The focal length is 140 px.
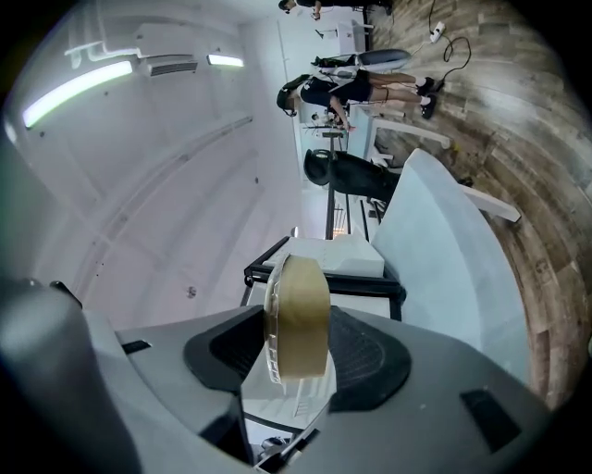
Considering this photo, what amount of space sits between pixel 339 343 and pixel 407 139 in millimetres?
2166

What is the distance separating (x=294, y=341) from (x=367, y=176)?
0.880m

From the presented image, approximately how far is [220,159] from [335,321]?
11.792 ft

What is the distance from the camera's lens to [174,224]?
189.4cm

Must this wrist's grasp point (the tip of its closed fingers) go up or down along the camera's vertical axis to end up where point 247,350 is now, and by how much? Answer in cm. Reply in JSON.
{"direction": "down", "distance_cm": 2.7}

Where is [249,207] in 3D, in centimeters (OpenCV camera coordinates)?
(-144.3, -89.9, 401.3)

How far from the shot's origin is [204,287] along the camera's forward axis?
255.3 centimetres

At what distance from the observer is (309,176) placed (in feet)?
2.481

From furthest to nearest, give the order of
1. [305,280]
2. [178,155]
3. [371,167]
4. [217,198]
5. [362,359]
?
1. [217,198]
2. [178,155]
3. [371,167]
4. [305,280]
5. [362,359]

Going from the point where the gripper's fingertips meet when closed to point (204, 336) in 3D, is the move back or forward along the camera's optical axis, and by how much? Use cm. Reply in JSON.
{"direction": "back", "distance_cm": 5.1}

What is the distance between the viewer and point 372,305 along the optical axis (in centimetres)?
35.2

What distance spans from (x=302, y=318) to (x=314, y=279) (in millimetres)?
33

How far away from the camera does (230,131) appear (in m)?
2.697

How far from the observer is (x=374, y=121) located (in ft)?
2.428

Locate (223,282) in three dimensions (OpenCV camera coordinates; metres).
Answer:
(-1.809, 1.091, 3.106)

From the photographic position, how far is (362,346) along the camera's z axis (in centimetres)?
6.3

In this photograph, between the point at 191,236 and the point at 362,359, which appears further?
the point at 191,236

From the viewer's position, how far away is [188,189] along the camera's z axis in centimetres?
206.1

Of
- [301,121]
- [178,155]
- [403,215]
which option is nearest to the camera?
[403,215]

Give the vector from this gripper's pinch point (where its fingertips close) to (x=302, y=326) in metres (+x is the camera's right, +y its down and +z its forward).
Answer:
(0.011, 0.015, -0.009)

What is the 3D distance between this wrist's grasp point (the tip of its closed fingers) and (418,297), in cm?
34.5

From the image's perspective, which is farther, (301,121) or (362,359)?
(301,121)

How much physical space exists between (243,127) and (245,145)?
511 mm

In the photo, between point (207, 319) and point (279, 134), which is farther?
point (279, 134)

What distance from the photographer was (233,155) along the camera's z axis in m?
3.040

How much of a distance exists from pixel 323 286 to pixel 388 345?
0.064 metres

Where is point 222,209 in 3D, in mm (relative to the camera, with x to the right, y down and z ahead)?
(-1758, -662, 3023)
